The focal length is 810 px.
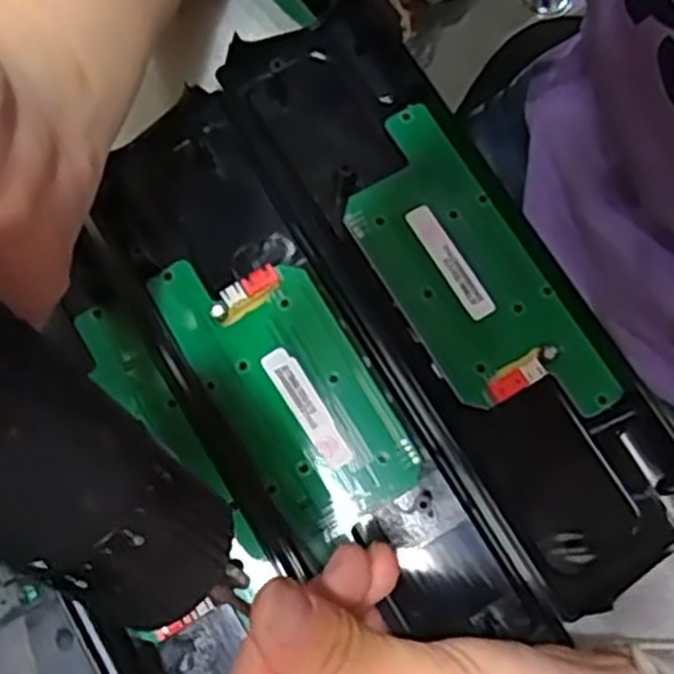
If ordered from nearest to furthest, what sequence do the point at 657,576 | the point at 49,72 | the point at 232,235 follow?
the point at 49,72 < the point at 657,576 < the point at 232,235

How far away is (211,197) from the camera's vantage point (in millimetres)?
321

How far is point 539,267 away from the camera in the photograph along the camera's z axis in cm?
30.6

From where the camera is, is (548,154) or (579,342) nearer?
(579,342)

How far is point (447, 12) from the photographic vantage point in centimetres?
118.6

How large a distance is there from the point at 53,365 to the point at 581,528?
213mm

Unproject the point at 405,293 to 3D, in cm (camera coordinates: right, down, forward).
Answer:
(2.5, -1.6, 30.1)

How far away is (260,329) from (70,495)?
169 mm

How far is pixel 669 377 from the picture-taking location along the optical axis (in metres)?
0.451

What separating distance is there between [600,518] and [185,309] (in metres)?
0.171

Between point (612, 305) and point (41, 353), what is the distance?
375 millimetres

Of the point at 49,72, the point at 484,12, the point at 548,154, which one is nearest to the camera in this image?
the point at 49,72

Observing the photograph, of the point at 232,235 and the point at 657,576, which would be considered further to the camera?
the point at 232,235

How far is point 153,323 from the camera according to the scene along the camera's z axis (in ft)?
0.997

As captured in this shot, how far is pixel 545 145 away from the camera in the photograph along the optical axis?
45.6 cm

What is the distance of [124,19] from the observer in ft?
0.697

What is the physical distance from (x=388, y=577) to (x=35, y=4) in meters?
0.169

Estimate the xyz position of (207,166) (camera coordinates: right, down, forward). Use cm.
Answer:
(-5.1, -6.8, 32.3)

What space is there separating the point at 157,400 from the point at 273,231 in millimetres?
79

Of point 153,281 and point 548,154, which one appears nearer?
point 153,281

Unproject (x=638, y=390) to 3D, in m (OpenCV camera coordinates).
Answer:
(0.109, 0.019, 0.291)

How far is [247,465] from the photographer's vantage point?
0.960 feet

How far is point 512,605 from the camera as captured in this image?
285mm
